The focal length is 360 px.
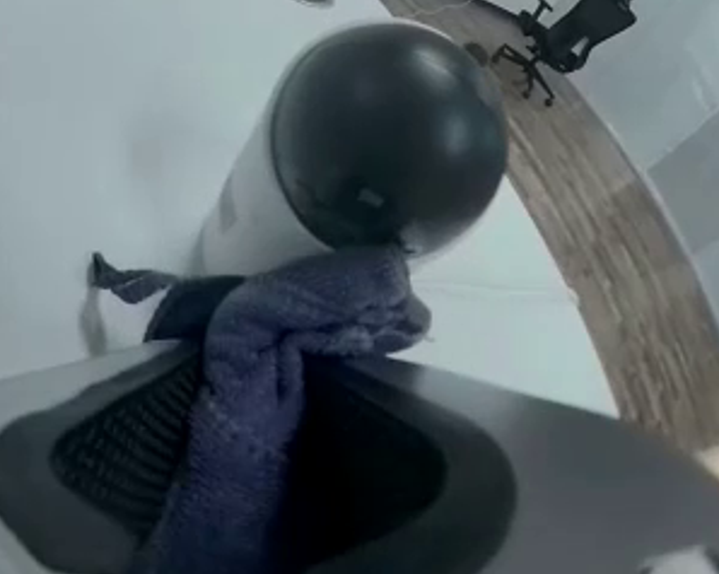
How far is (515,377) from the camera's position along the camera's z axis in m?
0.218

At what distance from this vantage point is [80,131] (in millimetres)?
121

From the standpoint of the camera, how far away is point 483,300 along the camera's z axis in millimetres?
223

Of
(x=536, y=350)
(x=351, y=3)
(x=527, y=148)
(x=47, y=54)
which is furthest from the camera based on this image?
(x=527, y=148)

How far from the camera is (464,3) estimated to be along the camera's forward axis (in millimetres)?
2924

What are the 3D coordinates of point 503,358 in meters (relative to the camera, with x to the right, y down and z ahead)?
(0.080, 0.041, 0.216)

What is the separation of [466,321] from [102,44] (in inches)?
10.22

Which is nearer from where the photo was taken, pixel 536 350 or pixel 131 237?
pixel 131 237

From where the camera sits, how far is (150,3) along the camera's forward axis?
0.545 feet

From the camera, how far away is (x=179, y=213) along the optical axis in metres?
0.140

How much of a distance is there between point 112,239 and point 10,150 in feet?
0.210

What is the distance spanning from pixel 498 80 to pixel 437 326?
2.784 meters

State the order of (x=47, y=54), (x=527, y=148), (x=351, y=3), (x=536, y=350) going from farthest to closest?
(x=527, y=148) → (x=351, y=3) → (x=536, y=350) → (x=47, y=54)

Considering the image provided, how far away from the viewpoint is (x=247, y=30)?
0.204 metres

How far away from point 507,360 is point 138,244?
0.200m

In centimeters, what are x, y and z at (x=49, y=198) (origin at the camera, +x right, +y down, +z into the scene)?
(-12.1, -2.8, 10.8)

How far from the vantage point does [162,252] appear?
0.433 ft

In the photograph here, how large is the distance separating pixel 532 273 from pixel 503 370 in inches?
3.21

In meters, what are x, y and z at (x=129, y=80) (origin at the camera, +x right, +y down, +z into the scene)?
(-0.118, -0.104, 0.142)

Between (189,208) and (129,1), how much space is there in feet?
0.557

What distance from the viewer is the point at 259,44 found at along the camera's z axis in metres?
0.204

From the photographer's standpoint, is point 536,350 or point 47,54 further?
point 536,350

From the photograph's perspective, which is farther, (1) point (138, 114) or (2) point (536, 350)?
(2) point (536, 350)
